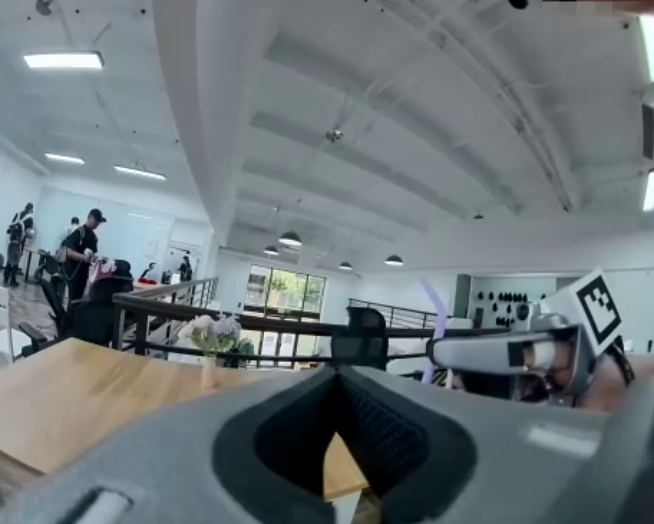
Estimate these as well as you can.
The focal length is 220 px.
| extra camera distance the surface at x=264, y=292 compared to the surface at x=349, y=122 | 3.57 m |
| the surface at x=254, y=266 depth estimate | 6.69 m |
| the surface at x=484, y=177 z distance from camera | 3.41 m |
